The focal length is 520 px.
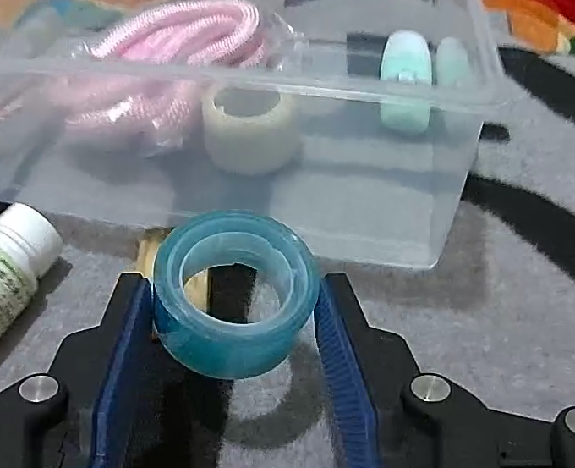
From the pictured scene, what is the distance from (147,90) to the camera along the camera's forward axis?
0.445 ft

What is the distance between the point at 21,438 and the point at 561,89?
273 mm

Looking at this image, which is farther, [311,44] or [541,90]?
[311,44]

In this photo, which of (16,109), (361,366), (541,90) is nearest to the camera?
(361,366)

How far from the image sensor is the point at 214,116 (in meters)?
0.139

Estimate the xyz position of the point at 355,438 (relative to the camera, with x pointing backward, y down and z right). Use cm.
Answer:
(-8.2, 3.4, 1.2)

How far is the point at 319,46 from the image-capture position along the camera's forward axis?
0.897 ft

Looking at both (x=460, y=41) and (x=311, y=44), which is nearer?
(x=460, y=41)

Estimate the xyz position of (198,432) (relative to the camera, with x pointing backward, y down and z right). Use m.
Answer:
(-0.140, 0.057, -0.024)

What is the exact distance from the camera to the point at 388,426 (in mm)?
77

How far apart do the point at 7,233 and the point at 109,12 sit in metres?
0.188

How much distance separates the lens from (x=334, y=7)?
0.261m

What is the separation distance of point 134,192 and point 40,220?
0.035 m

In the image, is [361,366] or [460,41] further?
[460,41]

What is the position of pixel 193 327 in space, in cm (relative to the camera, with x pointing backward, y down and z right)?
(-11.2, 2.1, -2.0)

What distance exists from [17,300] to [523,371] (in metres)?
0.163

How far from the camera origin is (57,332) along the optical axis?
16.2 cm

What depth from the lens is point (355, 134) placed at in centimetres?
13.6

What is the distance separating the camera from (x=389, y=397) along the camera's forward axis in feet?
0.269

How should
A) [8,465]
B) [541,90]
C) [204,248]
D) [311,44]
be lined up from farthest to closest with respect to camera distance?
[311,44] > [541,90] > [204,248] > [8,465]

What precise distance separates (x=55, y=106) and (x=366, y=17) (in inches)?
7.06

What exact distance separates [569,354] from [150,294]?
0.128m

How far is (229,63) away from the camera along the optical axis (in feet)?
0.758
